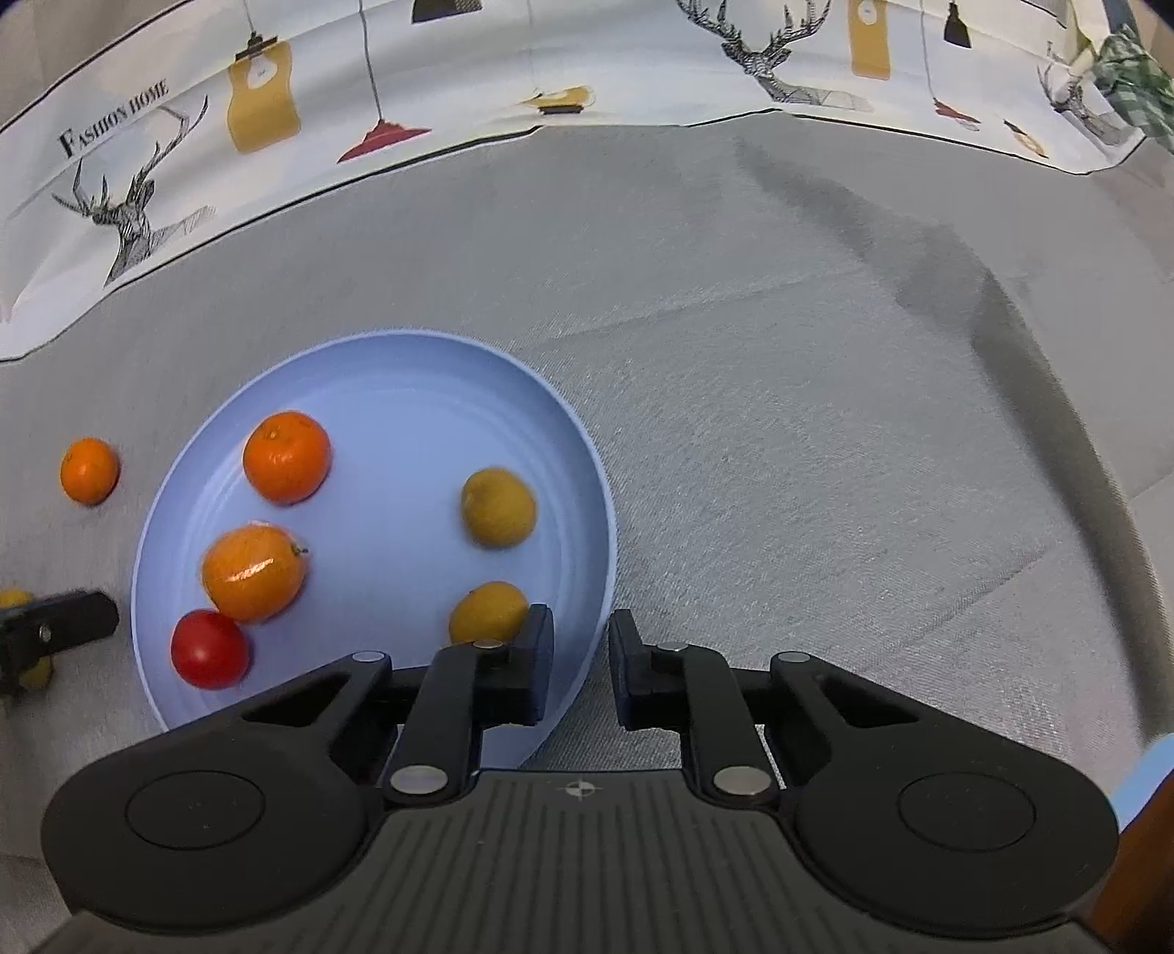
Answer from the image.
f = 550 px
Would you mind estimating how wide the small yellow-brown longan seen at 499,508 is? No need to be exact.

~0.03m

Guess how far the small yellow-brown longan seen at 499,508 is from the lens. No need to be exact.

~0.19m

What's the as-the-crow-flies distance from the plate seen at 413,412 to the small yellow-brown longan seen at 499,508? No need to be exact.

~0.07m

